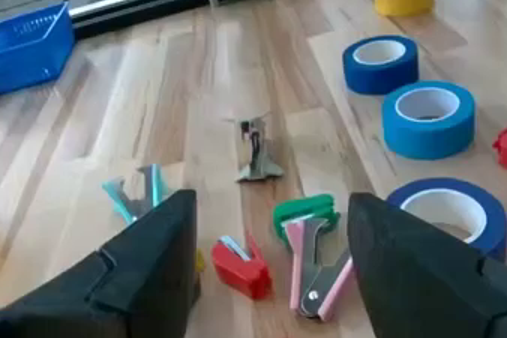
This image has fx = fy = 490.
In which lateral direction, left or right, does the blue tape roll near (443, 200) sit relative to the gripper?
Easy: right.
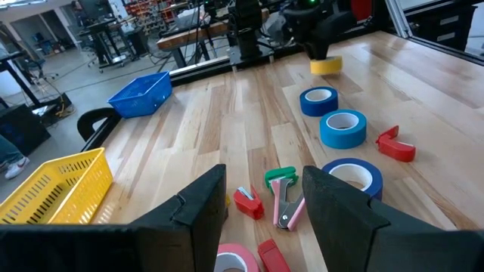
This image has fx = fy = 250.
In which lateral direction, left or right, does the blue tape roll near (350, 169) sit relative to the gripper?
Easy: right.
